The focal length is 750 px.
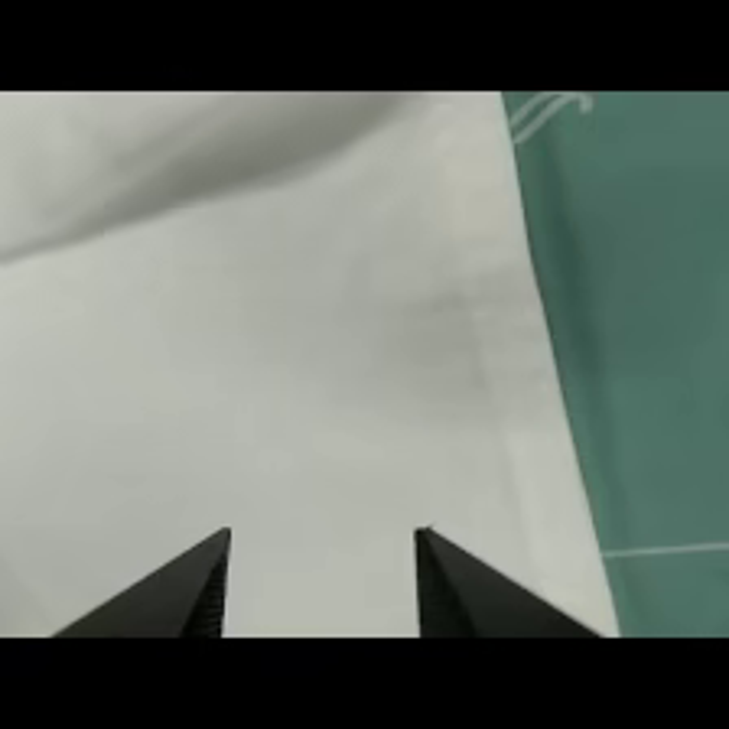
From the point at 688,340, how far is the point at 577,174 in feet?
0.156

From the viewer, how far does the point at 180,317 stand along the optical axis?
26.6 cm

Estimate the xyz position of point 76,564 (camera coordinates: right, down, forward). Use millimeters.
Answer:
(-107, 71, 334)

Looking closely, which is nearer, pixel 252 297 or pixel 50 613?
pixel 252 297

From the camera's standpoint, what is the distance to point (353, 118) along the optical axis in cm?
21.1

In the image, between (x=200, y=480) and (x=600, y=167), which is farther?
(x=200, y=480)

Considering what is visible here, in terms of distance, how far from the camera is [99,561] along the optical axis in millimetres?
325

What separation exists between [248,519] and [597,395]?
0.132 metres

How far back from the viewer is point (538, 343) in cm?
19.7

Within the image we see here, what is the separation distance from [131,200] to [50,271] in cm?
5.6

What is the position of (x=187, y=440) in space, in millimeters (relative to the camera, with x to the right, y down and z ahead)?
(-48, 13, 279)

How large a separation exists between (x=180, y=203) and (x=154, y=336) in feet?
0.165

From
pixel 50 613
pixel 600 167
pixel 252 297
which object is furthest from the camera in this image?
pixel 50 613

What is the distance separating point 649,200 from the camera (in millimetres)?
174

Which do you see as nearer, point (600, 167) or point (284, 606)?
point (600, 167)

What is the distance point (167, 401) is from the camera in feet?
0.916

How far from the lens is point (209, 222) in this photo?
0.248 m

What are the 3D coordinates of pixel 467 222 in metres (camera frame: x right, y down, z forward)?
(0.040, -0.049, 0.200)

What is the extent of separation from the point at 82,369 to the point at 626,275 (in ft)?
0.684

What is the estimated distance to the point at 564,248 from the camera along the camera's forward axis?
0.187m

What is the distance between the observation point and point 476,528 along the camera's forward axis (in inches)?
8.71

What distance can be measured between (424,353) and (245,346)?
0.218 ft

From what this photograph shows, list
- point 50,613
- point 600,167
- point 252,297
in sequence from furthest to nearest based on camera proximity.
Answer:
point 50,613 > point 252,297 > point 600,167
